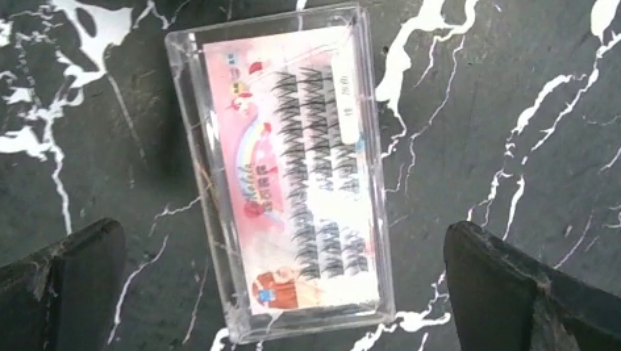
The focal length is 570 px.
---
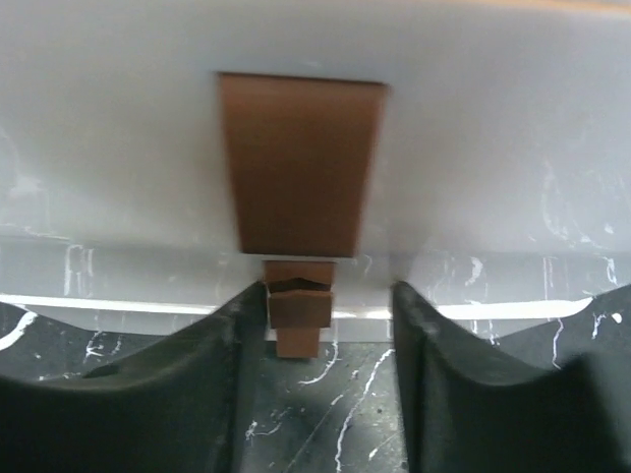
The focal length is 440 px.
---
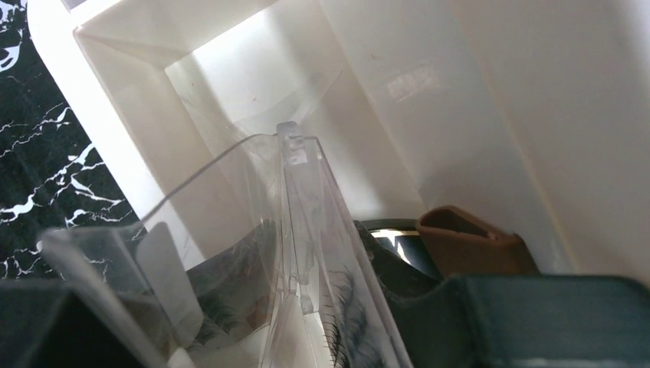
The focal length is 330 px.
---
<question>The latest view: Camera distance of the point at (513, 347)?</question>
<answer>30mm</answer>
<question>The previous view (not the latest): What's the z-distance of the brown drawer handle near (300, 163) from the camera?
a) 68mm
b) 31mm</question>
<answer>a</answer>
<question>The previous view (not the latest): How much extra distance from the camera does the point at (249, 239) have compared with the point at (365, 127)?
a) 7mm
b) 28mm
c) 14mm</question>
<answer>b</answer>
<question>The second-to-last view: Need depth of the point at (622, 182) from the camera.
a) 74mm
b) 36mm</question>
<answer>a</answer>
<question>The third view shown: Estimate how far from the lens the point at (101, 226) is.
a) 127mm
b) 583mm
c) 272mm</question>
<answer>c</answer>
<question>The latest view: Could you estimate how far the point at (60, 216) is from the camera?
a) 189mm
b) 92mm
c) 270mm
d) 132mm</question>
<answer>c</answer>
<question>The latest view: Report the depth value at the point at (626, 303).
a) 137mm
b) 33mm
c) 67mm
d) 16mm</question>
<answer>b</answer>
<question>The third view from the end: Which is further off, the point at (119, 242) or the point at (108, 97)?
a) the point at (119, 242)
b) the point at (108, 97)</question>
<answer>b</answer>
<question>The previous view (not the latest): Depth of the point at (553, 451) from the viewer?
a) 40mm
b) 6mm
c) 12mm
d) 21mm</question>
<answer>a</answer>
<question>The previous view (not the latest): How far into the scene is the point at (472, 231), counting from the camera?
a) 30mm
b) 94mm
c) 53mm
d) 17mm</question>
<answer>b</answer>
